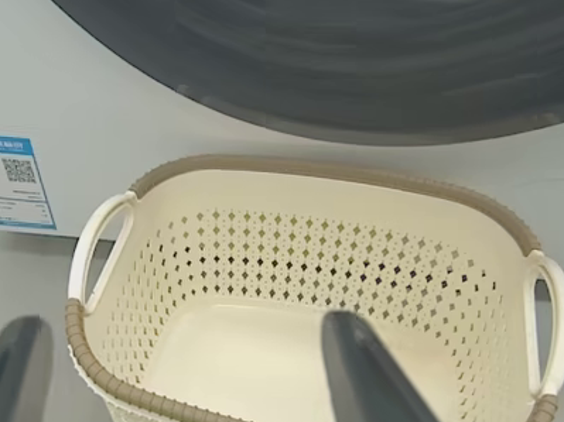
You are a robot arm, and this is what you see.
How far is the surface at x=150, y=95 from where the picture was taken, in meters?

0.472 m

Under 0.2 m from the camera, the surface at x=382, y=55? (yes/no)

no

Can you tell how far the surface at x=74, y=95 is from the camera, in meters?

0.477 m

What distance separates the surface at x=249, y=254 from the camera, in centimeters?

54.3 cm

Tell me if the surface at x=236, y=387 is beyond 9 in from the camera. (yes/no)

yes

